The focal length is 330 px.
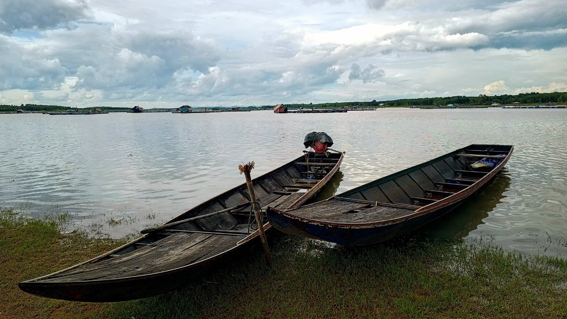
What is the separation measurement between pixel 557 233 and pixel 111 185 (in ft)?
54.8

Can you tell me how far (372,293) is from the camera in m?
5.91

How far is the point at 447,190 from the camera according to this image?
39.4 ft

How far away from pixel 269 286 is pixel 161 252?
212 cm

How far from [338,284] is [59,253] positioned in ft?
21.5

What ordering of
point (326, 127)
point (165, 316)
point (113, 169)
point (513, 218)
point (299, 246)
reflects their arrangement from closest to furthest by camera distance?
point (165, 316) < point (299, 246) < point (513, 218) < point (113, 169) < point (326, 127)

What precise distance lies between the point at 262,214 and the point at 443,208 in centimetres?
485

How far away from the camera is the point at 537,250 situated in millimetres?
8062

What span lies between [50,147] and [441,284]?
3318cm

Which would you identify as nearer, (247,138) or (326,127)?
(247,138)

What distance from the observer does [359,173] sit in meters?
17.6

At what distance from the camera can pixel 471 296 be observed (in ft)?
19.2

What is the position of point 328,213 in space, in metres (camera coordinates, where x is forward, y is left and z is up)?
(7.57, -1.02, -1.23)

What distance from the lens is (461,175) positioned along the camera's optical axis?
14078 mm

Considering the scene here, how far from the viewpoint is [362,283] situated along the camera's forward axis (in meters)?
6.24

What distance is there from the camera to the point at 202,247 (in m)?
6.55

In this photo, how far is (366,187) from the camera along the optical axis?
378 inches

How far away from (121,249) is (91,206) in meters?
7.18

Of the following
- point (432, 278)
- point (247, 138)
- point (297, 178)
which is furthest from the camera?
point (247, 138)

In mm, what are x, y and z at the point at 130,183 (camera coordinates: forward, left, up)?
(15789, 7222, -1122)

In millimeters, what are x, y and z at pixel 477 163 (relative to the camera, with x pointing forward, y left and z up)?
(14633, -8500, -165)

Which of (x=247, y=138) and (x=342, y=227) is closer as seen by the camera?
(x=342, y=227)

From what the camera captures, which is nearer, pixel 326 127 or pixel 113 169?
pixel 113 169
